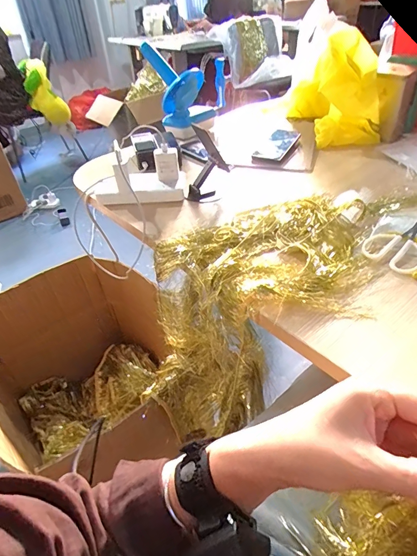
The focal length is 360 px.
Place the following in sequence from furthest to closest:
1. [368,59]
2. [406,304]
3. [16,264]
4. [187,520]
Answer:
[16,264], [368,59], [406,304], [187,520]

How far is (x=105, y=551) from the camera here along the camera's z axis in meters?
0.299

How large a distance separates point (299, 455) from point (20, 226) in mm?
2081

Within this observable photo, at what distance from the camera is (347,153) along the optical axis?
2.867 ft

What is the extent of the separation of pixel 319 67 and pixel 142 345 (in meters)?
0.979

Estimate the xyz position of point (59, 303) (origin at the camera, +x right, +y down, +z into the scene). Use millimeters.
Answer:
(-425, 73, 1024)

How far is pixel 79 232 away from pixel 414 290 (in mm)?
1754

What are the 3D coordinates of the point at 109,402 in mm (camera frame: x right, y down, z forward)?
(-292, 367, 1062)

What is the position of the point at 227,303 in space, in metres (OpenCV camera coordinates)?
(0.027, 0.037, 0.531)

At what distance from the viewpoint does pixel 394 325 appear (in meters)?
0.459

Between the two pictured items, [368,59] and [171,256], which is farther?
[368,59]

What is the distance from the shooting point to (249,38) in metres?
2.441

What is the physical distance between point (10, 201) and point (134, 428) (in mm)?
1943

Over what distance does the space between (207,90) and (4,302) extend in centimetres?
215.0

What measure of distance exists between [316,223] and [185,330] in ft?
1.012

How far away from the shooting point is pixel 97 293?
3.624 ft

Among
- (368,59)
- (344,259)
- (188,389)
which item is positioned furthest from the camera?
(368,59)

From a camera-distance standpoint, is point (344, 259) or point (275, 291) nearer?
point (275, 291)

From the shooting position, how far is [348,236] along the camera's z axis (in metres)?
0.596

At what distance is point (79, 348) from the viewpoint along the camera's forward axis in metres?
1.119

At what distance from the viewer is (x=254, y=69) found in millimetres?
2463

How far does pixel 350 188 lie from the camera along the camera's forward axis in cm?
75.8

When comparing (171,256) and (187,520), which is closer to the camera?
(187,520)
